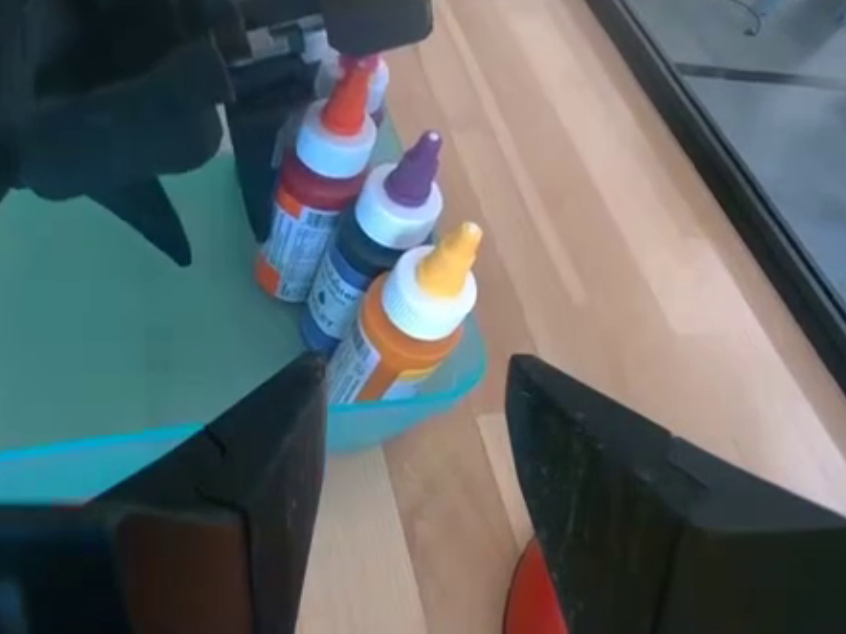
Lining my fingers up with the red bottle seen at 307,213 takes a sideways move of 2.9 cm left.
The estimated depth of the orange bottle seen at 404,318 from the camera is 19.5 cm.
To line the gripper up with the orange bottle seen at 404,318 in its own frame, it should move 0.4 cm right and 2.2 cm down.
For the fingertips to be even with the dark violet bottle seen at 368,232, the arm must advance 11.3 cm.
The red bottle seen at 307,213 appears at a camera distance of 23.6 cm.
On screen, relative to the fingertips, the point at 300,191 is higher.
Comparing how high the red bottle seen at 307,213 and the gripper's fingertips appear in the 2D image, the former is higher.
